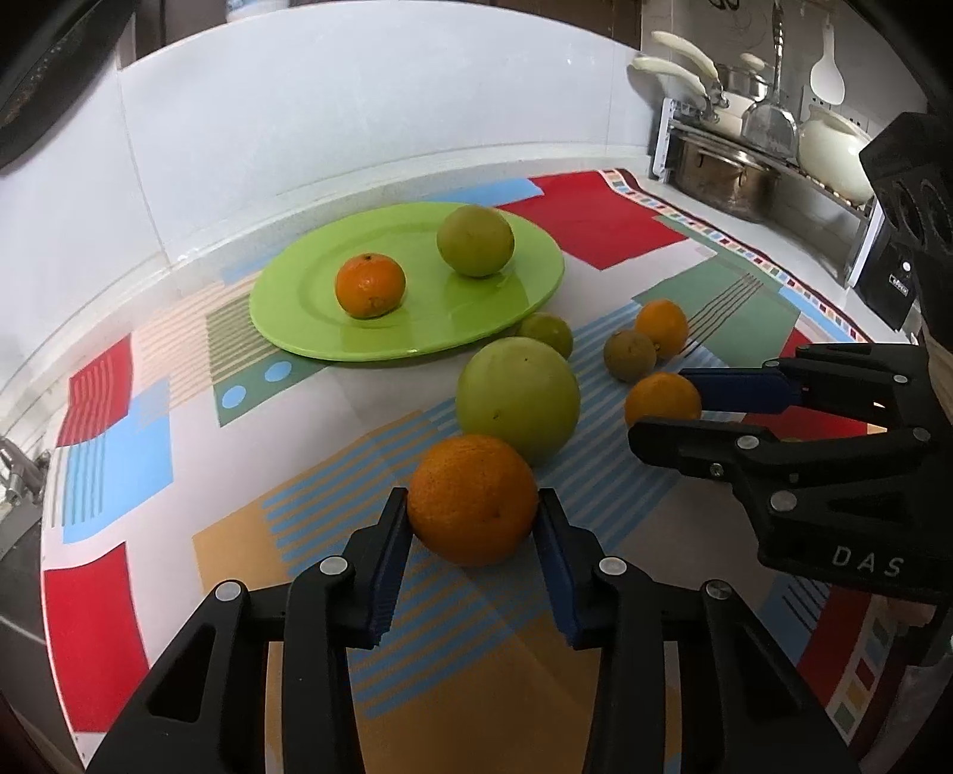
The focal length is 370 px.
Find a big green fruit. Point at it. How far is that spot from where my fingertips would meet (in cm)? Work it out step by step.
Where the fingertips would meet: pixel (471, 499), depth ≈ 13.1 cm
Big green fruit: pixel (516, 406), depth ≈ 12.4 cm
Ahead = object depth - fingertip depth = 12.4 - 13.1 = -0.7 cm
Right of the fingertips ≈ 1.5 cm
Down from the fingertips ≈ -3.4 cm
Distance = sqrt(ahead^2 + right^2 + down^2) = sqrt((-0.7)^2 + 1.5^2 + (-3.4)^2) = 3.8 cm
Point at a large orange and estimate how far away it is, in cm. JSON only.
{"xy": [473, 499], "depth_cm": 9.7}
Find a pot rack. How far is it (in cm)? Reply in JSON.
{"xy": [732, 145], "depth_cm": 34.6}
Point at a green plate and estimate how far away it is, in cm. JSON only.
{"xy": [297, 310], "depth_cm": 20.6}
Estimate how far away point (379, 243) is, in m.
0.28
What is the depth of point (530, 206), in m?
0.34
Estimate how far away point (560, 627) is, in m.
0.07
